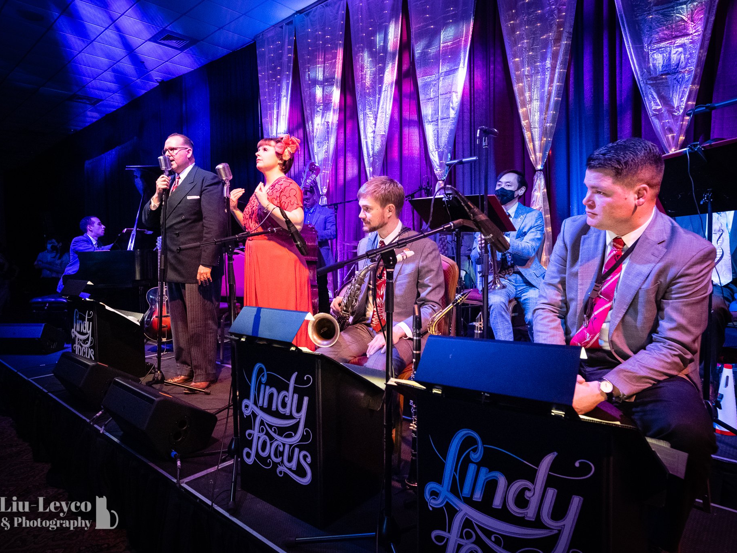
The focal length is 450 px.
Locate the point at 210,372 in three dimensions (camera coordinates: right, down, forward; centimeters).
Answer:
(-131, 80, 373)

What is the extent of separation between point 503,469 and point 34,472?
3.33 metres

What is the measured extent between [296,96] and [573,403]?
7.09 meters

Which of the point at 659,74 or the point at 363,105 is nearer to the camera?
the point at 659,74

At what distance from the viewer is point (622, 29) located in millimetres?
4238

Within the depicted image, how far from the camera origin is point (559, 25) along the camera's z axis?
4582 mm

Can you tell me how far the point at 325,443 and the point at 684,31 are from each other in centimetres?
452

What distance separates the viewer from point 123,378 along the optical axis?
9.03 ft

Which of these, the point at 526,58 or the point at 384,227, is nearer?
the point at 384,227

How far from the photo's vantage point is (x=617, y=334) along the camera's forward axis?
1832 mm

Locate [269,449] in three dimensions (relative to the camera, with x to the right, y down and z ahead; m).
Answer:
(-0.40, 0.71, 1.84)

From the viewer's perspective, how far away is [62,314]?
6882 mm

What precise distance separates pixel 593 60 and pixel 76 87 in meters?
9.62

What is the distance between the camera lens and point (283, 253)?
3337 mm

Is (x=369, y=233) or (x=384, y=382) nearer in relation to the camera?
(x=384, y=382)

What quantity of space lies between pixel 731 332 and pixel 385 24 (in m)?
5.06

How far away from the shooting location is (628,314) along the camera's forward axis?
1822 mm

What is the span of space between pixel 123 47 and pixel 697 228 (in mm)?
8535

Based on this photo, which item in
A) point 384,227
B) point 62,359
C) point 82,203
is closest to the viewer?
point 384,227

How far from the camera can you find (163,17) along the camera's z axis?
664cm

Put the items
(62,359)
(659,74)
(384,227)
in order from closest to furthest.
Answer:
(384,227) < (62,359) < (659,74)

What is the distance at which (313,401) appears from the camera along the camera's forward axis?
1.67m

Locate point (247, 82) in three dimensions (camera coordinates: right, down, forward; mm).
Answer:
(-2096, -3348, 7779)
